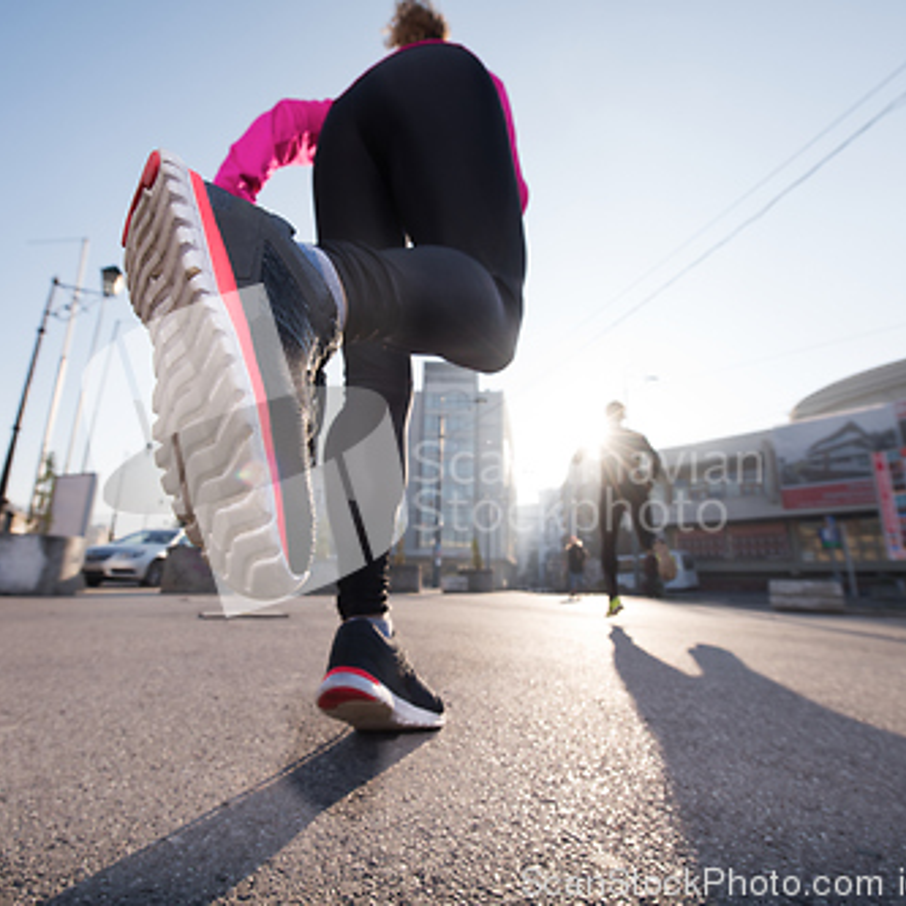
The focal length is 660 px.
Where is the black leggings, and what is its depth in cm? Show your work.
Position in the image: (417, 235)
Opposite edges: (384, 610), (433, 44)
Apparent size = √((433 - 384)² + (610 - 44)²) = 568 px
Real size ≈ 85.0 cm
Distance from the camera = focal length · real size / apparent size = 660 · 85.0 / 568 = 98.8 cm
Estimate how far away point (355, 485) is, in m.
1.05
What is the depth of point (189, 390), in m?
0.68
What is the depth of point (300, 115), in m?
1.30
